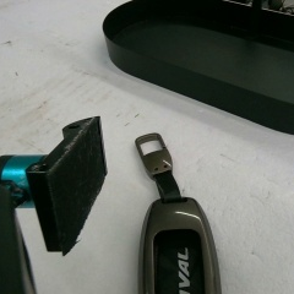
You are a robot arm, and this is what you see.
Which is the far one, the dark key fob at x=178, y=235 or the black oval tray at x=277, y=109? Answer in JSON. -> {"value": "black oval tray"}
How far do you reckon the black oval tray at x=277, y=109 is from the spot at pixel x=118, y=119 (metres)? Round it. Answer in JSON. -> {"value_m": 0.13}
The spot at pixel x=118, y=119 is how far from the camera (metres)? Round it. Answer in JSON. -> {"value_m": 0.23}
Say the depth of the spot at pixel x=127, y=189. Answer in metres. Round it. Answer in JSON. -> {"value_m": 0.18}
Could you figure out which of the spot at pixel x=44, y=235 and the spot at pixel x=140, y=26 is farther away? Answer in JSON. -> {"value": "spot at pixel x=140, y=26"}
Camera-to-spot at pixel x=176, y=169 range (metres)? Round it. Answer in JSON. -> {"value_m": 0.19}
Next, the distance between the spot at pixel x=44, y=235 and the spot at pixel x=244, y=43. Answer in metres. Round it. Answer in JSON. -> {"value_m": 0.31}
